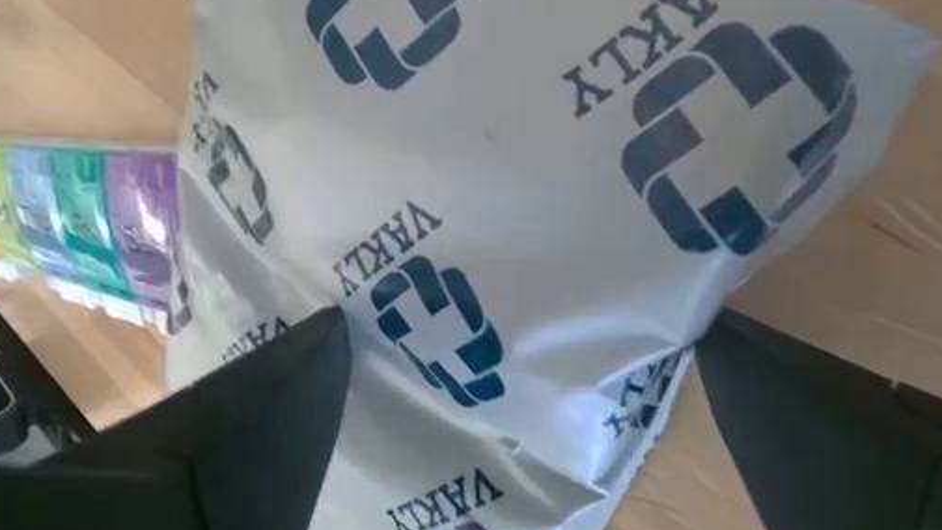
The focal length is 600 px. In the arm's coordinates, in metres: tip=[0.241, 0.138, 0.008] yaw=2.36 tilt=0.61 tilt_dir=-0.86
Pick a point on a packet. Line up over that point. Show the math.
Packet: pixel (500, 420)
Going straight down, the gripper lands at: (539, 334)
Offset right in the picture ≈ 0.000 m
Offset up in the picture ≈ -0.010 m
Picture right, in the arm's axes = (cos(yaw), sin(yaw)) = (cos(2.36), sin(2.36)) = (-0.710, 0.704)
Picture up, in the arm's axes = (-sin(yaw), cos(yaw)) = (-0.704, -0.710)
Move = offset right × picture right + offset up × picture up = 0.000 × (-0.710, 0.704) + (-0.010) × (-0.704, -0.710) = (0.007, 0.007) m
New position = tip + move = (0.241, 0.138) + (0.007, 0.007) = (0.248, 0.145) m
Distance to move = √(0.007² + 0.007²) = 0.010 m
Lined up already (within 0.02 m)? 0.010 < 0.02, so yes
